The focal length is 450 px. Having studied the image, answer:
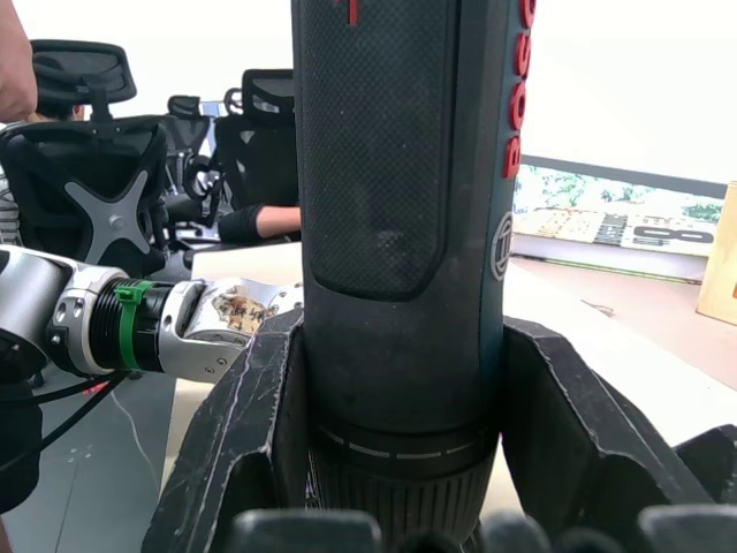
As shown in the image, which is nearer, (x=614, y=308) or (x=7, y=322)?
(x=7, y=322)

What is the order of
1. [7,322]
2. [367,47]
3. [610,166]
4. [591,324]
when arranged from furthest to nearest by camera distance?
[610,166]
[591,324]
[7,322]
[367,47]

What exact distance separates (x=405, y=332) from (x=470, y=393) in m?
0.017

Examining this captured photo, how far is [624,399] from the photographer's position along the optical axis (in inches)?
2.54

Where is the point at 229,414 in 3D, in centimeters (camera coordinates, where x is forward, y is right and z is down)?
(6.2, -2.0, 1.9)

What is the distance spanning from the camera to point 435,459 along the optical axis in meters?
0.077

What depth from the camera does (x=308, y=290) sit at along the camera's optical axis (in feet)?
0.253

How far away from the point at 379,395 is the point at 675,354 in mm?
384

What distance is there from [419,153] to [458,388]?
0.038m

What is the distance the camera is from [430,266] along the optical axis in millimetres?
65

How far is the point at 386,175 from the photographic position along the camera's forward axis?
6.3 cm

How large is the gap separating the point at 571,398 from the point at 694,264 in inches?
21.30

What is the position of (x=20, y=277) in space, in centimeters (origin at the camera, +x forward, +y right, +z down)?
(26.1, -20.8, 0.1)

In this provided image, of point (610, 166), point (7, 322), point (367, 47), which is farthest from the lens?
point (610, 166)

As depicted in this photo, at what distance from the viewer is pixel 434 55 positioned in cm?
5.7

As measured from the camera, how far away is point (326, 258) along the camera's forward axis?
71mm

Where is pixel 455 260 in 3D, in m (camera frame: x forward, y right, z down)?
(0.066, 0.012, -0.002)

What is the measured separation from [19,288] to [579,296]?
0.477 m

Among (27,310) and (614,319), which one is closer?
(27,310)

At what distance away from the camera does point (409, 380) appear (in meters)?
0.072

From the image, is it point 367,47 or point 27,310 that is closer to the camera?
point 367,47

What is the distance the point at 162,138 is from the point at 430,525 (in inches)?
55.08

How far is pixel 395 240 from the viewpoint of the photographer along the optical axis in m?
0.065
